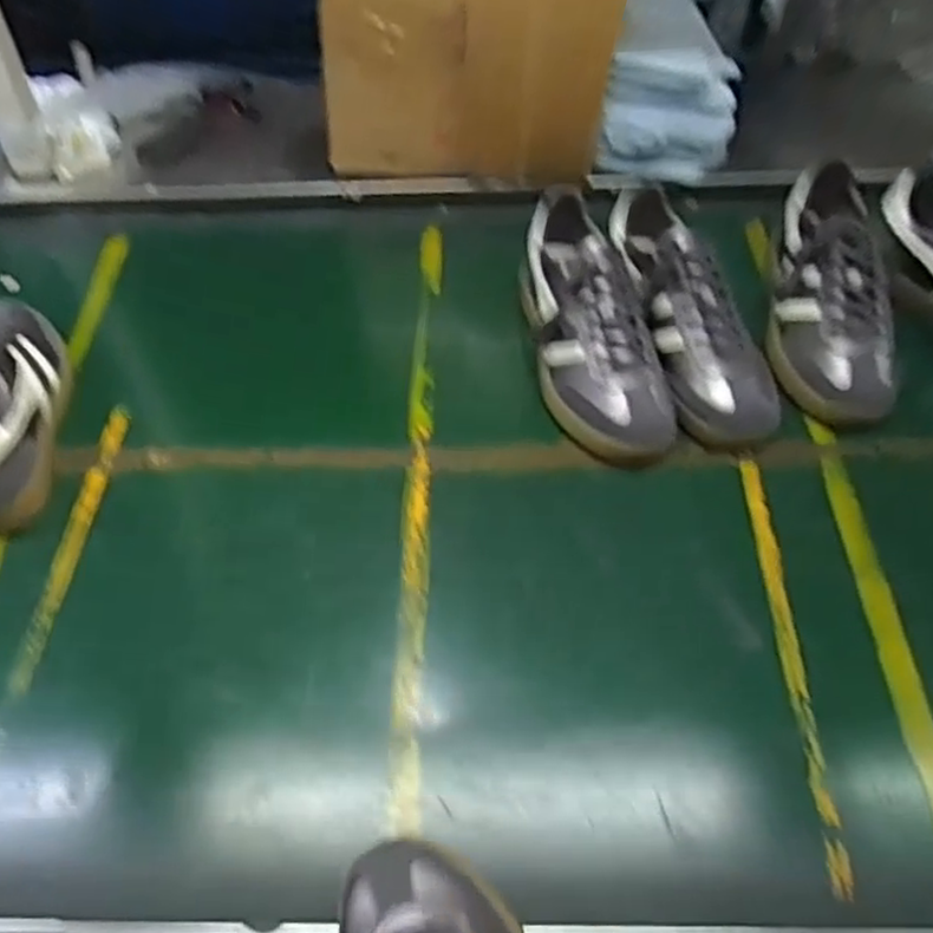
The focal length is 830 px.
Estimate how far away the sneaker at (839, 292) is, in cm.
76.3
